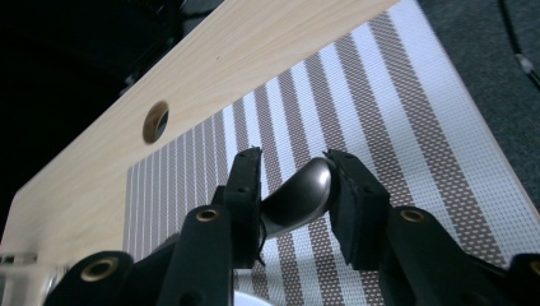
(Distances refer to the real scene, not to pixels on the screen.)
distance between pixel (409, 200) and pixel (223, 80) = 176 mm
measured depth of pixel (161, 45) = 1650 mm
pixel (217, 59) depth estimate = 257 mm
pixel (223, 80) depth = 241 mm
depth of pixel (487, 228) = 109 mm
